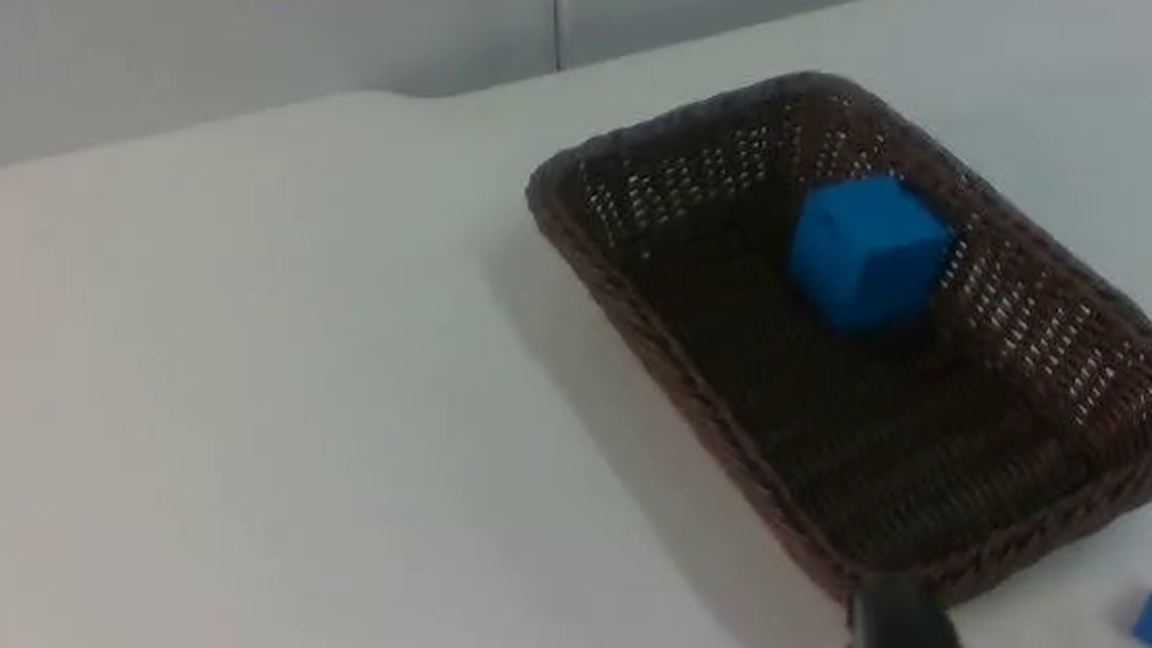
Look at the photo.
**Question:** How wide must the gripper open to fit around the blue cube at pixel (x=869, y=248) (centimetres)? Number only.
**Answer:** 8.1

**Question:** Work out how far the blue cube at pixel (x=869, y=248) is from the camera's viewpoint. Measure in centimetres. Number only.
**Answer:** 57.5

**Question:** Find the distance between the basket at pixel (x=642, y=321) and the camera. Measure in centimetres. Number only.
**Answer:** 54.1

